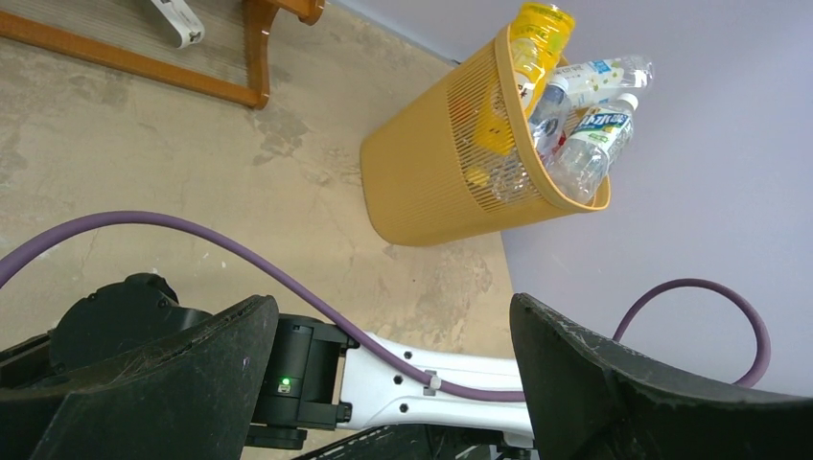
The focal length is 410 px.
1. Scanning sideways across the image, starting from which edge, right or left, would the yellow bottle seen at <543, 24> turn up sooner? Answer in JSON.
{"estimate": "right"}
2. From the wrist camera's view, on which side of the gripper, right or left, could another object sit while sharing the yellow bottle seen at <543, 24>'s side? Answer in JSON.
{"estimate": "right"}
